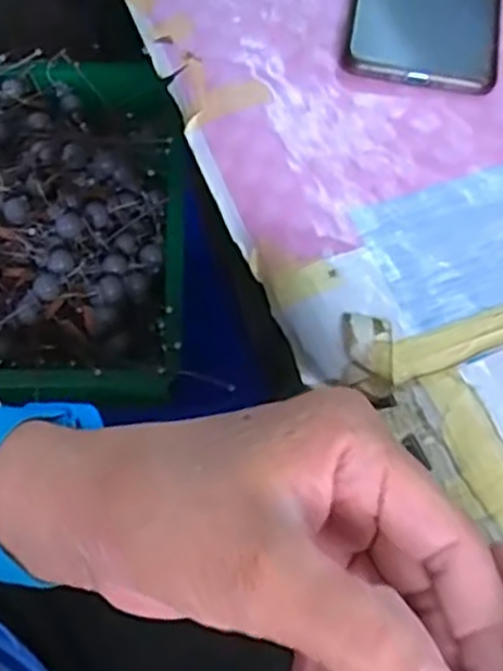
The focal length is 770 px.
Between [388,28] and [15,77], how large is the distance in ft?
1.637

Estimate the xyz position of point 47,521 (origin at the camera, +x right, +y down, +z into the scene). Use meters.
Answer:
(-0.059, 0.054, 0.224)

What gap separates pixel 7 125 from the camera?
0.733 m

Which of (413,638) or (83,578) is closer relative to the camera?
(413,638)

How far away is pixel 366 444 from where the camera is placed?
217 millimetres

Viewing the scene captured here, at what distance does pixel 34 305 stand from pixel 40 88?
0.256 metres

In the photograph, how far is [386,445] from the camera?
8.61 inches

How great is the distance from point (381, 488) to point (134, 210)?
56.2 centimetres

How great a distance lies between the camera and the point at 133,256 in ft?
2.301

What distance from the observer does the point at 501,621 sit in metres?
0.210

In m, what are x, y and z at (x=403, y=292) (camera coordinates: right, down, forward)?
(0.066, -0.019, 0.338)

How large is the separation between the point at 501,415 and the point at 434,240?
85 millimetres

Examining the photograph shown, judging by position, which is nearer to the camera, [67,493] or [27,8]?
[67,493]

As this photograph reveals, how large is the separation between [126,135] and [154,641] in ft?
1.610

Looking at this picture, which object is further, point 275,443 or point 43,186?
point 43,186

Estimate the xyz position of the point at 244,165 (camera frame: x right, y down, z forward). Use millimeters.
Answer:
(-3, -81, 365)

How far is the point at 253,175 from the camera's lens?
0.362m

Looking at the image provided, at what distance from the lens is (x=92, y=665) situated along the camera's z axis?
0.515m

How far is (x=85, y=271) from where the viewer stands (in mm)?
670

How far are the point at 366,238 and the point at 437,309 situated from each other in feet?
0.149

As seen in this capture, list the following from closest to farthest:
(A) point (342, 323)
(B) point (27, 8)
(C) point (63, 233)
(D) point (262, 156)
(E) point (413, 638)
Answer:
(E) point (413, 638) < (A) point (342, 323) < (D) point (262, 156) < (C) point (63, 233) < (B) point (27, 8)

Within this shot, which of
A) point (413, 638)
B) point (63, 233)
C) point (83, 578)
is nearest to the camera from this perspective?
point (413, 638)

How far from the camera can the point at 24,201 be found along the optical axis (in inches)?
26.25
